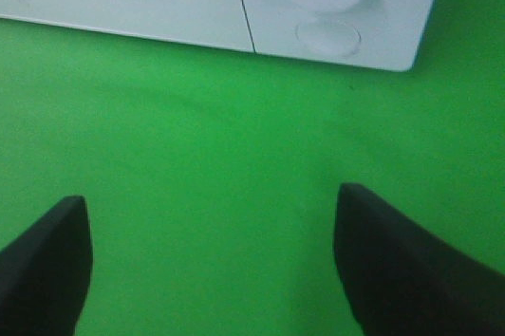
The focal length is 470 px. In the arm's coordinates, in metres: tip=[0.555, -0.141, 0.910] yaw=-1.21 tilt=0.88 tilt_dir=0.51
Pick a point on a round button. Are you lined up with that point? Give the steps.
Round button: at (327, 37)
Where the gripper would land, going straight down: (243, 295)
Error right in the picture ≈ 0.055 m
Error up in the picture ≈ 0.123 m
Picture right, in the arm's axes = (cos(yaw), sin(yaw)) = (cos(-1.21), sin(-1.21)) = (0.353, -0.936)
Picture up, in the arm's axes = (-sin(yaw), cos(yaw)) = (0.936, 0.353)
Move = error right × picture right + error up × picture up = 0.055 × (0.353, -0.936) + 0.123 × (0.936, 0.353) = (0.135, -0.008) m
New position = tip + move = (0.555, -0.141) + (0.135, -0.008) = (0.690, -0.149) m
Distance to move = √(0.135² + (-0.008)²) = 0.135 m
Lined up (within 0.02 m)? 0.135 ≥ 0.02, so no
